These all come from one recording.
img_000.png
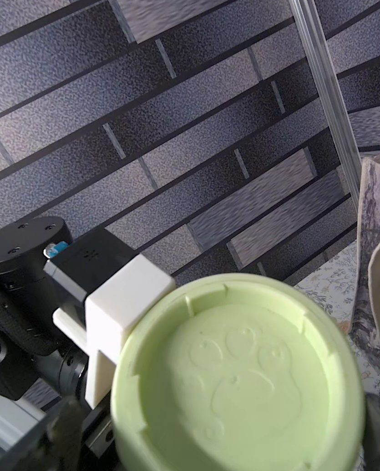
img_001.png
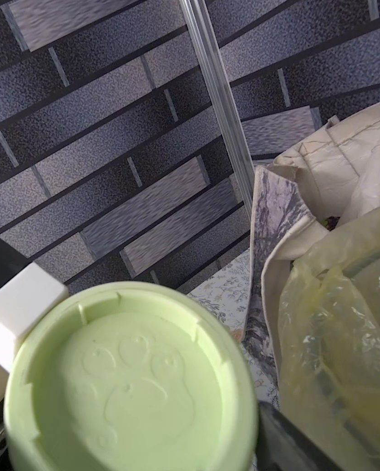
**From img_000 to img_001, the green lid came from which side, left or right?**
right

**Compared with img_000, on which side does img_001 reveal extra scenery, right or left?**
right

